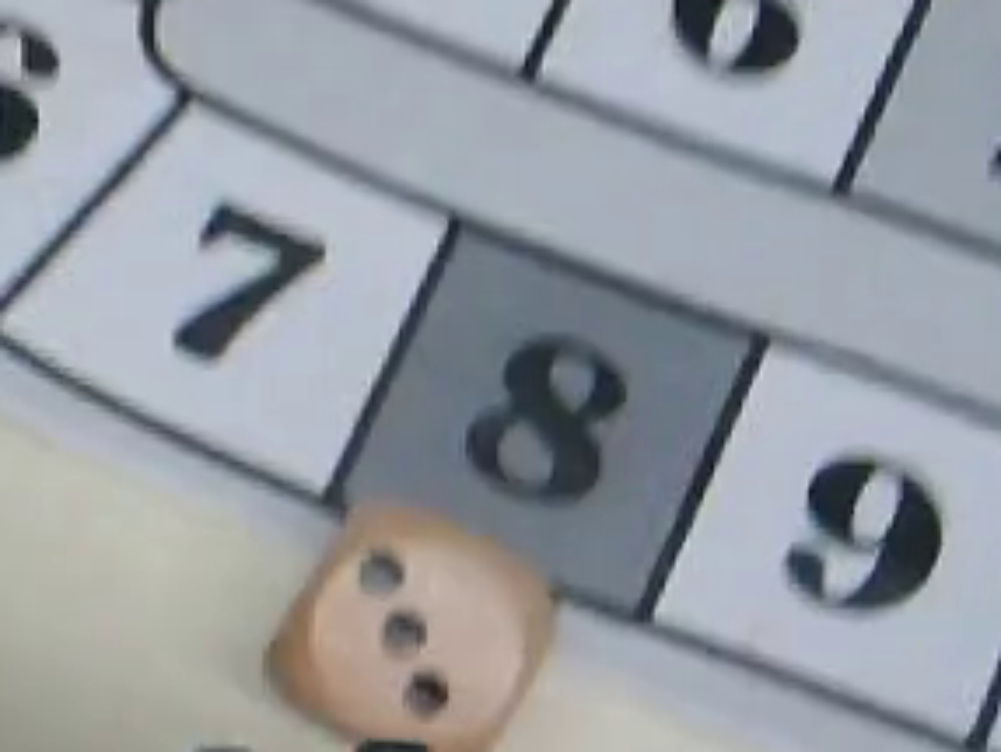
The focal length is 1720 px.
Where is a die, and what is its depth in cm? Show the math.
Position in the image: (418, 631)
Edge pixels: (310, 583), (526, 691)
Size in the image = sqrt((526 - 310)^2 + (691 - 583)^2) = 241 px
Actual size: about 2.9 cm
Distance from the camera = focal length * actual size / size in the image = 1720 * 2.9 / 241 = 20.7 cm
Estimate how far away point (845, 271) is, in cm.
24.2
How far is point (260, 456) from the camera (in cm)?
23.9
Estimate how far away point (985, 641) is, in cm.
23.5
